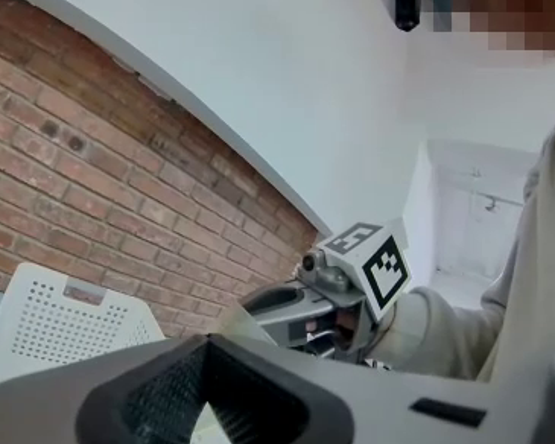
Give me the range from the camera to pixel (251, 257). 90.9 cm
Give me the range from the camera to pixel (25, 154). 29.8 cm
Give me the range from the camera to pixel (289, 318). 19.5 cm
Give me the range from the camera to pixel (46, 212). 36.0 cm
